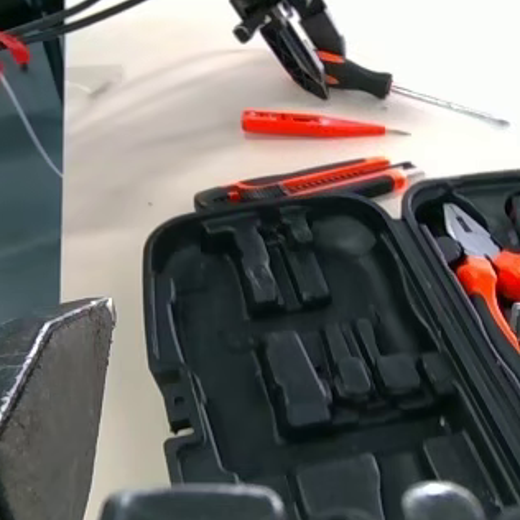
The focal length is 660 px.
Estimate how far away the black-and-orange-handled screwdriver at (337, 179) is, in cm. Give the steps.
Physical span ≈ 13.6 cm
Edge pixels: (205, 190), (421, 173)
Apparent span = √((421 − 205)² + (190 − 173)²) = 217 px
Depth = focal length × physical span ÷ apparent span = 660 × 13.6 ÷ 217 = 41.4 cm
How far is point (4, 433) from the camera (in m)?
0.061
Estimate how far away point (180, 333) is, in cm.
31.0
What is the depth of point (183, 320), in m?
0.315
